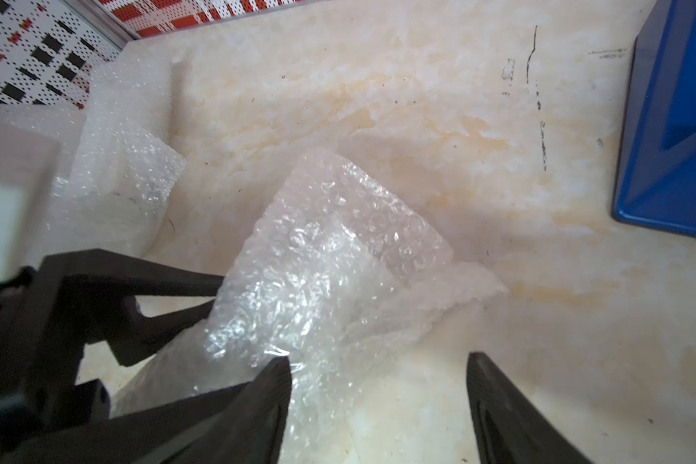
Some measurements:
[request] How far vertically does the bubble wrap @ (315, 280) sit from the gripper's forward line, in the gripper's own frame?
[reply] Up: 0.3 cm.
[request] Tell me the sideways offset of the bubble wrap @ (315, 280) relative to the end effector.
[reply] Left: 3.2 cm.
[request] How much more must the gripper move forward for its fingers to be level with the bubble wrap @ (315, 280)?
[reply] 4.8 cm.
